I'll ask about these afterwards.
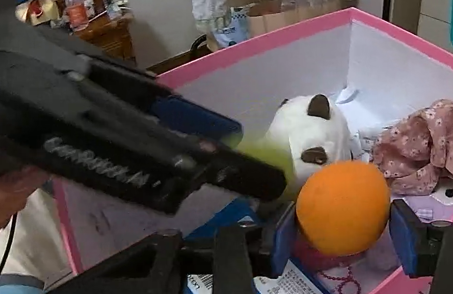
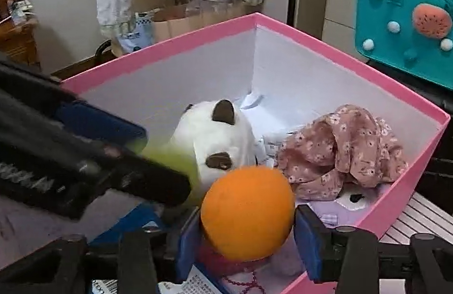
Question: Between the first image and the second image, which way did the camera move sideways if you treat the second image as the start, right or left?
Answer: left

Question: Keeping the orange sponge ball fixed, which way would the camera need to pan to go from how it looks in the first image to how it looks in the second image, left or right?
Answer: right

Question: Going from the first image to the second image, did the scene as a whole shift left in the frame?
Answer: yes

